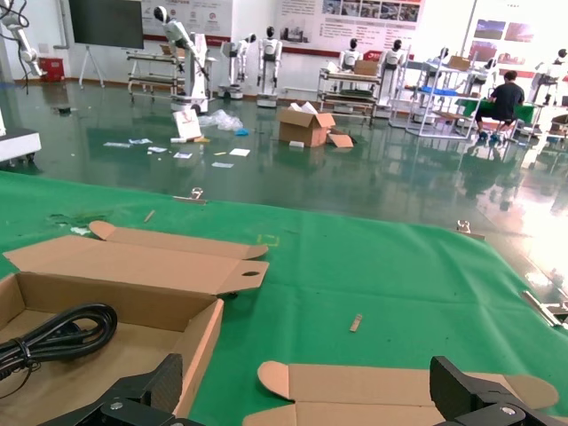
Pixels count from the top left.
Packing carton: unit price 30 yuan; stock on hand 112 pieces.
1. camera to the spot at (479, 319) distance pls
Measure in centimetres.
46.2 cm.
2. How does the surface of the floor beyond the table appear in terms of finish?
Glossy and reflective
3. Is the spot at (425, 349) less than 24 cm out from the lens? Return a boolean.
False
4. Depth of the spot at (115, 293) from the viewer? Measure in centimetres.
38.8 cm.
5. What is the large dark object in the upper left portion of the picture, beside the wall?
It is a large display screen on a stand.
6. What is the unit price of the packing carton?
30 yuan
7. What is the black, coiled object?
A bundled cable
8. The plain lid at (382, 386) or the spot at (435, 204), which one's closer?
The plain lid at (382, 386).
